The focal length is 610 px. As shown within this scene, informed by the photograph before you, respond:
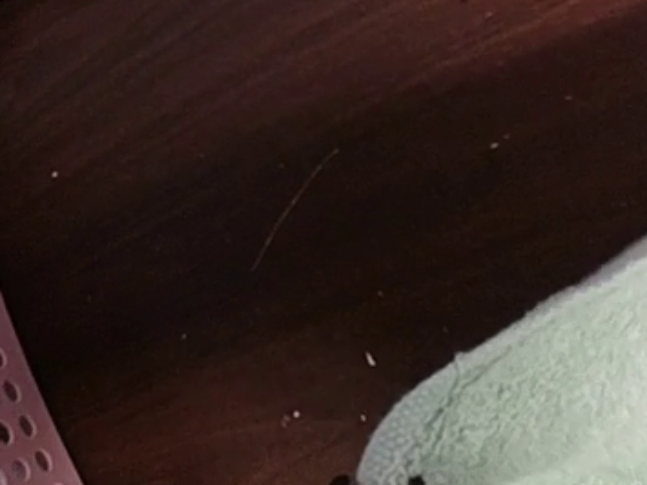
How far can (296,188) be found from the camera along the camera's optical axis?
225 millimetres

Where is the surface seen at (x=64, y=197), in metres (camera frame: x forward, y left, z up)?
(0.244, 0.110, 0.017)

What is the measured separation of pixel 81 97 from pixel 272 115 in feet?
0.29

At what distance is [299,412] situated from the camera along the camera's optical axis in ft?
0.72

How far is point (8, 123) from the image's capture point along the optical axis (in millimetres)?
254

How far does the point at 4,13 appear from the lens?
26.0 cm

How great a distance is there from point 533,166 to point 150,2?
0.17 meters

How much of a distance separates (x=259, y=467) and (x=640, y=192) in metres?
0.17

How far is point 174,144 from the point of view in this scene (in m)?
0.24

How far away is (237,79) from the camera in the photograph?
0.23 metres

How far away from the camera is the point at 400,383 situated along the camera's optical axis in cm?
21.3

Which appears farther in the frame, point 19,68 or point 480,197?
point 19,68

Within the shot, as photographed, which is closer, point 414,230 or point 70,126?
point 414,230

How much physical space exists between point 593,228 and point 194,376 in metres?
0.16

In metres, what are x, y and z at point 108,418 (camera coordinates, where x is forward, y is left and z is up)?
(0.234, 0.088, -0.072)

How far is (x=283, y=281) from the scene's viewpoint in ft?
0.73

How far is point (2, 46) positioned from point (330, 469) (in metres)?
0.24

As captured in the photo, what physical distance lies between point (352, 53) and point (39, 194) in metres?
0.15

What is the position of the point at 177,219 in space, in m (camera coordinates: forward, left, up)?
(0.233, 0.057, 0.008)

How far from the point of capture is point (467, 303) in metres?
0.21
